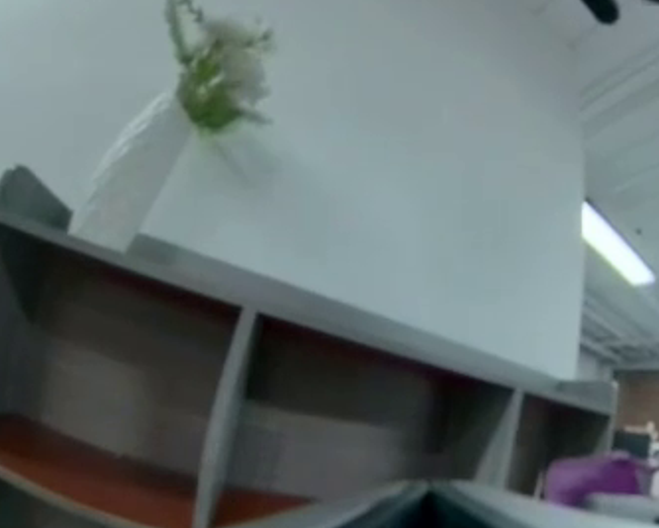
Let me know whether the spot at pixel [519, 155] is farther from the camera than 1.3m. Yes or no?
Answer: no
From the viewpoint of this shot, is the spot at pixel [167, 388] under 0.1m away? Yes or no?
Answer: no
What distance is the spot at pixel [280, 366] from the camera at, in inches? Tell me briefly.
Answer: The spot at pixel [280, 366] appears at a camera distance of 14.7in.
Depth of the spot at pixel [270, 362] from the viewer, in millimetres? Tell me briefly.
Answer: From the lens, the spot at pixel [270, 362] is about 372mm away.
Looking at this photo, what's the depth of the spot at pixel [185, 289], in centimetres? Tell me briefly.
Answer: The spot at pixel [185, 289] has a depth from the camera of 26.3cm.
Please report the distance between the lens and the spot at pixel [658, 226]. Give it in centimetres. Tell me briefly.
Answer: From the lens, the spot at pixel [658, 226] is about 143.9cm away.
